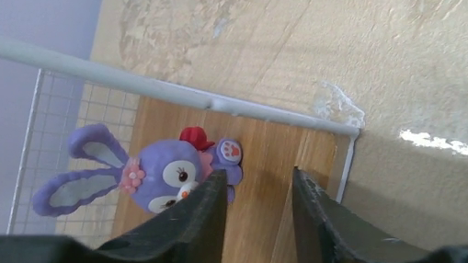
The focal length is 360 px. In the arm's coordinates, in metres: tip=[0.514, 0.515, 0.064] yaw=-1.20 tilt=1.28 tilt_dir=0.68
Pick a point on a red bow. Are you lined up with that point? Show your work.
Red bow: at (195, 137)
Going straight down, the gripper lands at: (290, 182)
Offset right in the picture ≈ -0.039 m
Offset up in the picture ≈ 0.024 m
Picture right, in the arm's axes = (cos(yaw), sin(yaw)) = (cos(-1.20), sin(-1.20)) = (0.362, -0.932)
Picture up, in the arm's axes = (-sin(yaw), cos(yaw)) = (0.932, 0.362)
Move = offset right × picture right + offset up × picture up = -0.039 × (0.362, -0.932) + 0.024 × (0.932, 0.362) = (0.008, 0.045) m
Goal = tip + move = (0.514, 0.515) + (0.008, 0.045) = (0.522, 0.560) m
Length of the move = √(0.008² + 0.045²) = 0.046 m
Lined up (within 0.02 m)? 0.046 ≥ 0.02, so no
